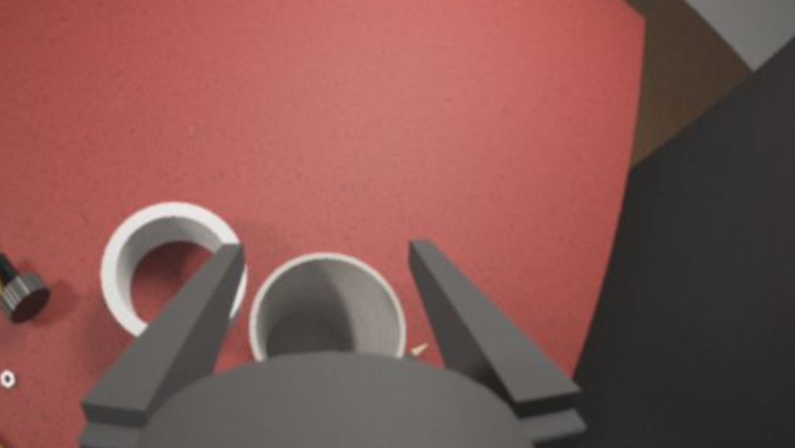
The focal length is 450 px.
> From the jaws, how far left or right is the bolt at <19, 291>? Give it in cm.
20.5 centimeters left
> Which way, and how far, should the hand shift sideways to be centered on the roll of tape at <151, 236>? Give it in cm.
12.3 centimeters left
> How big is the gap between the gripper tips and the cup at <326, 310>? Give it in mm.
153 millimeters
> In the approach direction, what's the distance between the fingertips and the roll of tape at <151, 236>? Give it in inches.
5.2 inches
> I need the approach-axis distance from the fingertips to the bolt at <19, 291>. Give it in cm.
7.1 centimeters
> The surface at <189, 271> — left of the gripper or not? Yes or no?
yes
